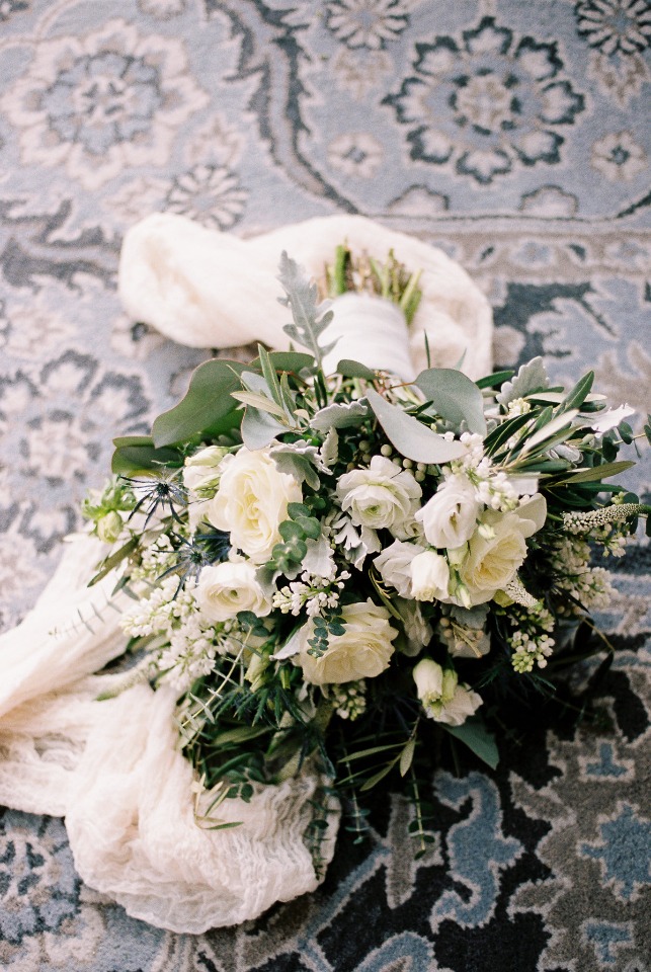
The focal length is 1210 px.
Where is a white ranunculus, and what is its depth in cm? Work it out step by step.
Position in the image: (253, 502)
Opposite edges: (253, 452), (253, 562)
Size in pixels = 562 − 452 = 110 px
Real size ≈ 6.8 cm
Depth = focal length × real size ÷ size in pixels = 1210 × 6.8 ÷ 110 = 74.8 cm
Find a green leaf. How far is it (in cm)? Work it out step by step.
Position in the image: (304, 309)
Opposite edges: (283, 251), (320, 366)
Size in pixels = √((320 − 283)² + (366 − 251)²) = 121 px
Real size ≈ 8.0 cm
Depth = focal length × real size ÷ size in pixels = 1210 × 8.0 ÷ 121 = 80.0 cm
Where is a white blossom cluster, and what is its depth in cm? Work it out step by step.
Position in the image: (178, 633)
Opposite edges: (151, 593), (208, 673)
Size in pixels = √((208 − 151)² + (673 − 593)²) = 98 px
Real size ≈ 6.8 cm
Depth = focal length × real size ÷ size in pixels = 1210 × 6.8 ÷ 98 = 84.0 cm
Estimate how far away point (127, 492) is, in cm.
86.8
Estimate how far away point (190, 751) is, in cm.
94.3
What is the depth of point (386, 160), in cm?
123.5
